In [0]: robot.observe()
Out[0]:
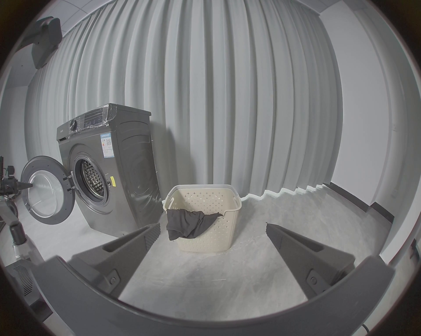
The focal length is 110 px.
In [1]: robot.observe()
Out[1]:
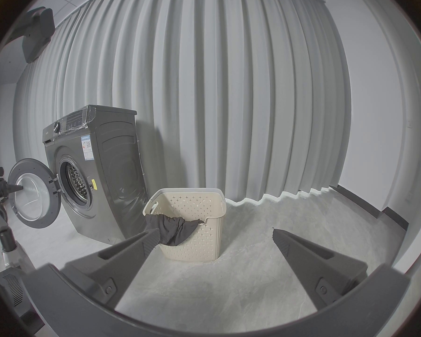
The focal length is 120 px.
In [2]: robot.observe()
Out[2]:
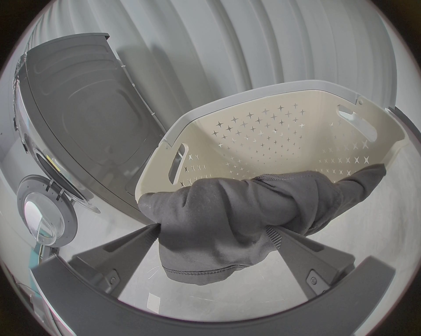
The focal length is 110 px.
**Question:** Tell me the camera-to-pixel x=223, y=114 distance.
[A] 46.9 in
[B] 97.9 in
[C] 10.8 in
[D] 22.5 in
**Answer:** C

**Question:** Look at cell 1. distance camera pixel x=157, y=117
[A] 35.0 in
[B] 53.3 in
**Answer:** A

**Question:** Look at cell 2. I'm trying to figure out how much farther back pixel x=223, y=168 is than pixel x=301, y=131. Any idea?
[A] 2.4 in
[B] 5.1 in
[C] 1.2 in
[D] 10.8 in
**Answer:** B

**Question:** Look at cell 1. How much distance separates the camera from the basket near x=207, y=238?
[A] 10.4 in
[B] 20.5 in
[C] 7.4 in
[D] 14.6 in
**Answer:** B

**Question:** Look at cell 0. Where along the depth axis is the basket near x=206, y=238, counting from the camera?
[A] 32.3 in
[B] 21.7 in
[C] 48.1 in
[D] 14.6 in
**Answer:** B

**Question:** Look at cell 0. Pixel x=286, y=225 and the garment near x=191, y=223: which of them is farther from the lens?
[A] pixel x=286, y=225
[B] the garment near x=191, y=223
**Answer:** A

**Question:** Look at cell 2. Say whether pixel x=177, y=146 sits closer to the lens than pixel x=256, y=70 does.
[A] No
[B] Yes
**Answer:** B

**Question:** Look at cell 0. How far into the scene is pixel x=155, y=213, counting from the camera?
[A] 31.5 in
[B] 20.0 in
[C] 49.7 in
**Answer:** A

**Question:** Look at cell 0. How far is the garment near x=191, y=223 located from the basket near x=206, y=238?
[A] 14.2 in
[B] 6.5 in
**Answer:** B

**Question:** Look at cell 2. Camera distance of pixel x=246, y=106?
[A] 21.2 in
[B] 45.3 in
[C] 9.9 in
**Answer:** C

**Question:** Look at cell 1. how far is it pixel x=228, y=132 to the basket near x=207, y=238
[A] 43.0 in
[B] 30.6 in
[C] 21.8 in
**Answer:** B

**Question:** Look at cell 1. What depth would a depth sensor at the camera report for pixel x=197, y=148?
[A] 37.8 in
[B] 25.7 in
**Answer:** A

